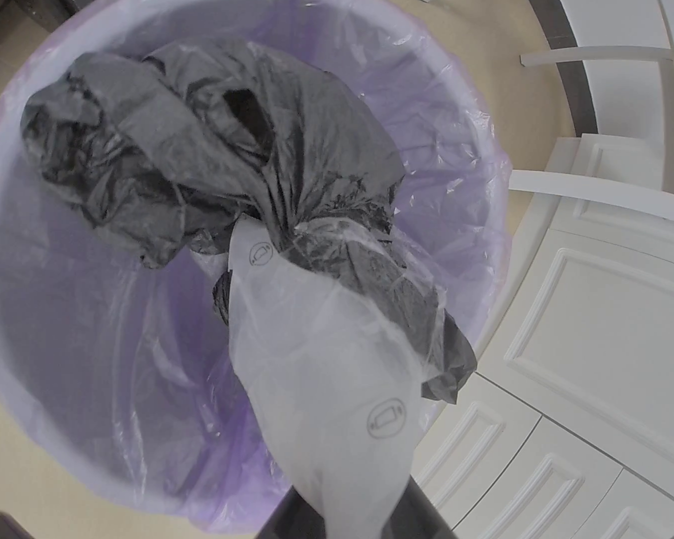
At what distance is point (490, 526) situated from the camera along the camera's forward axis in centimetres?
28.4

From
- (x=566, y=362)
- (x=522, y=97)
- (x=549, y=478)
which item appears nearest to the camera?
(x=549, y=478)

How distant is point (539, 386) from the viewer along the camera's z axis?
0.382 m

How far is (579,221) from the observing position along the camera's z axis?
0.476 m

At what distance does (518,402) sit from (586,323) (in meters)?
0.211

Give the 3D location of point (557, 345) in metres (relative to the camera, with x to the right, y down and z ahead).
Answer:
(0.439, 0.136, 0.398)

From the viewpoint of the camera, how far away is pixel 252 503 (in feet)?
0.295

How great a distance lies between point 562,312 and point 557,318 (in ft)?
0.055

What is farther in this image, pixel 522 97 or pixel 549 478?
pixel 522 97

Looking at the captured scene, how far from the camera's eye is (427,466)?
1.447ft

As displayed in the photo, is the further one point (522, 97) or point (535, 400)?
point (522, 97)

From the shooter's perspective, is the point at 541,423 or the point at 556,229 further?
the point at 556,229

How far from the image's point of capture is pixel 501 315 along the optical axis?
0.529m

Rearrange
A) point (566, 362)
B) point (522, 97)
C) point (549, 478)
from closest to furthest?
point (549, 478) < point (566, 362) < point (522, 97)

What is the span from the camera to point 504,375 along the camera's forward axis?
0.444 meters

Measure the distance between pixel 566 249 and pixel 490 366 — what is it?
327 mm

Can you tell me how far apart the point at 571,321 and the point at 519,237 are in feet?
0.881

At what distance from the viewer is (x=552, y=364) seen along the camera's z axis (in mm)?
385

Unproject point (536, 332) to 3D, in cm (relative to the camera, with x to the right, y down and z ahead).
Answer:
(41.8, 11.9, 44.3)

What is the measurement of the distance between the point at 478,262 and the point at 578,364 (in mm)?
464

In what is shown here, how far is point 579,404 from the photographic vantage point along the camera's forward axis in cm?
31.1

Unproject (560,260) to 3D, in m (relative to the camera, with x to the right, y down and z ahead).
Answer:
(0.505, -0.038, 0.474)

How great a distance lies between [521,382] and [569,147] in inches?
27.87
